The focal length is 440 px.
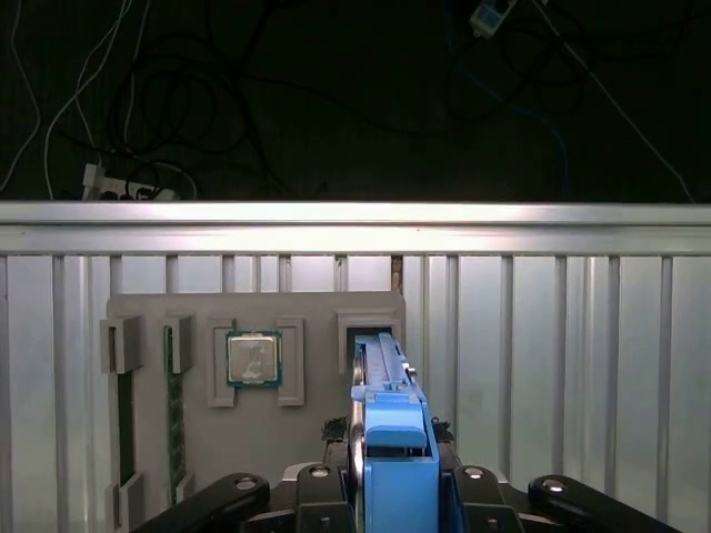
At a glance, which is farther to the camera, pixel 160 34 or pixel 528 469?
pixel 160 34

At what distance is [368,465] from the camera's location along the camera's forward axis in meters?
0.120

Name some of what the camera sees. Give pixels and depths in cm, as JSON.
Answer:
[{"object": "disk", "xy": [383, 372], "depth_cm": 17.7}, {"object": "chip", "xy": [252, 358], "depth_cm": 29.1}]

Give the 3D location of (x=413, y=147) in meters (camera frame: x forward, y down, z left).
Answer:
(1.127, -0.320, -0.150)

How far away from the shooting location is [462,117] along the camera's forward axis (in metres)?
1.129

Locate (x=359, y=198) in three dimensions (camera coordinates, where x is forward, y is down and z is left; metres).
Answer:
(1.127, -0.188, -0.011)

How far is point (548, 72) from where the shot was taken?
3.717ft

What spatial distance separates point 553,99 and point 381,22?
487 mm

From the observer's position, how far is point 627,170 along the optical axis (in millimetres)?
1152

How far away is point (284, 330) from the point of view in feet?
0.967

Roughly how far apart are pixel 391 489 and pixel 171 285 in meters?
0.241

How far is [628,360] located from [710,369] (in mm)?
63

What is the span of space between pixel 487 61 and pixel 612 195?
19.03 inches

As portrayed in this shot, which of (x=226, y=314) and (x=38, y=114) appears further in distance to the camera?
(x=38, y=114)

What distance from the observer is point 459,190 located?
3.734ft

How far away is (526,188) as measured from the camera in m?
1.145

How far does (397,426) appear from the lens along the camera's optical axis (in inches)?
4.92
